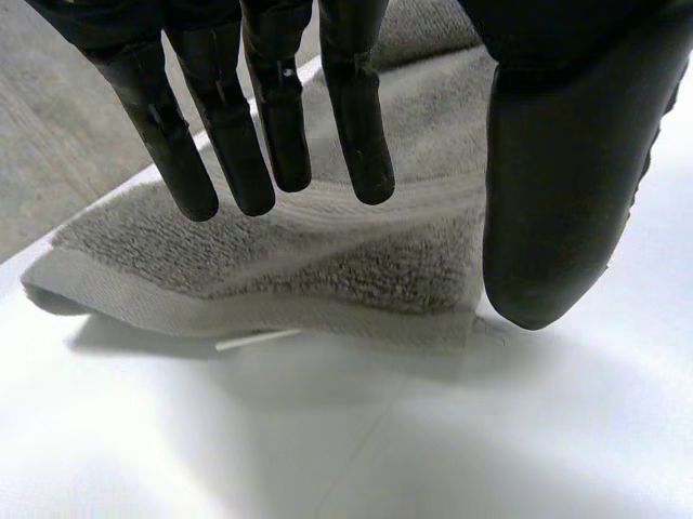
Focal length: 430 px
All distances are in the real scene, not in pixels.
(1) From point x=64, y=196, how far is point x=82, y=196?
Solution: approx. 2.0 centimeters
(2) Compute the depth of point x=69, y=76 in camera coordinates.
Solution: approx. 50.5 centimeters
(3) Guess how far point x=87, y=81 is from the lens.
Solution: approx. 51.8 centimeters
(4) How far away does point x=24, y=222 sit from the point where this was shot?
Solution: approx. 49.2 centimeters
